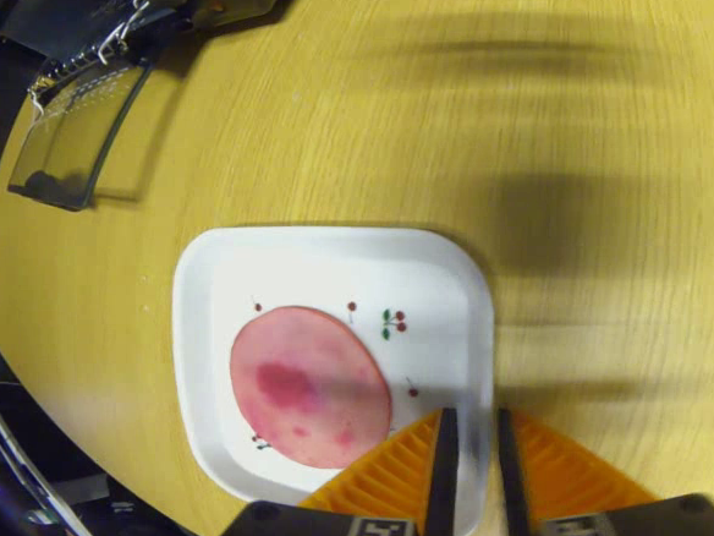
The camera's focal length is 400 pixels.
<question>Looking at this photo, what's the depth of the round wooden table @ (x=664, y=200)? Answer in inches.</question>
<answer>Approx. 4.6 inches.</answer>
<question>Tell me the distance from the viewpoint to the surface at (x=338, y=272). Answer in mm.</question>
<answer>Approx. 169 millimeters.</answer>
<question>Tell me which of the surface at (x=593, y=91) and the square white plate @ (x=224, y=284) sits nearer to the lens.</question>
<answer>The surface at (x=593, y=91).</answer>
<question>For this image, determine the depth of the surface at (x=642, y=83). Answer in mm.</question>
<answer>Approx. 119 millimeters.</answer>
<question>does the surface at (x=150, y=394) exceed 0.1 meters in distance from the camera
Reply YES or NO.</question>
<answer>YES.</answer>
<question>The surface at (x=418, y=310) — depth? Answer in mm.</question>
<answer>Approx. 154 millimeters.</answer>
